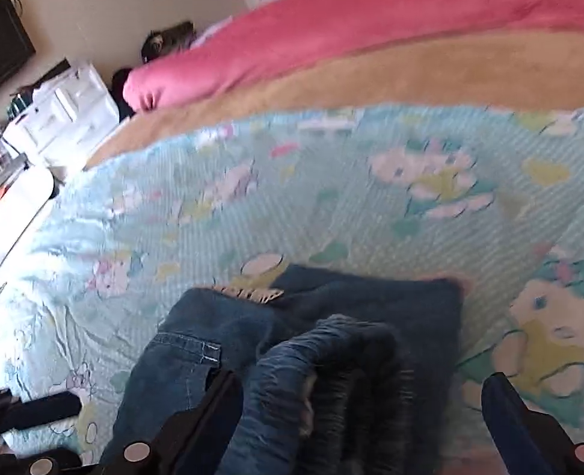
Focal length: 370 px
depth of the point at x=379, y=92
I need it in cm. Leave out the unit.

44.0

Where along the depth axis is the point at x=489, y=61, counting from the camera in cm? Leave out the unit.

41.1

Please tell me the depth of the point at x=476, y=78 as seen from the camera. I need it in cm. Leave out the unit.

38.2

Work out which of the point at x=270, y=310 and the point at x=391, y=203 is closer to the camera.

point at x=270, y=310

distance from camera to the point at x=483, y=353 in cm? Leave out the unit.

15.9

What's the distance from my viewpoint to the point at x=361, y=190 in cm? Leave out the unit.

30.4

